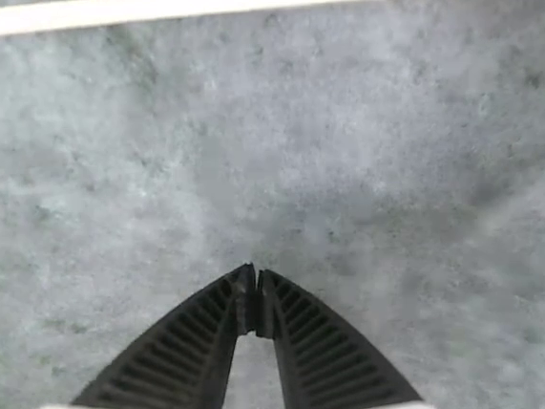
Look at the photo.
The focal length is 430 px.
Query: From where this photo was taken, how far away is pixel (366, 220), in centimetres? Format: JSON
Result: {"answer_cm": 12.2}
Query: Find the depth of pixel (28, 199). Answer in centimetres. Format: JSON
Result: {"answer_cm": 11.8}
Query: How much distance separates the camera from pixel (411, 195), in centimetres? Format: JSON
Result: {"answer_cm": 12.1}
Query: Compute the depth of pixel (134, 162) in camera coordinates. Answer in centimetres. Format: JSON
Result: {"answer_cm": 11.6}
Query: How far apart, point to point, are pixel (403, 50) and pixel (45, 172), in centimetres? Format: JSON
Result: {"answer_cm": 9.9}
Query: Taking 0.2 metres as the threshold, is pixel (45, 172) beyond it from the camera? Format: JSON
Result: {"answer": false}
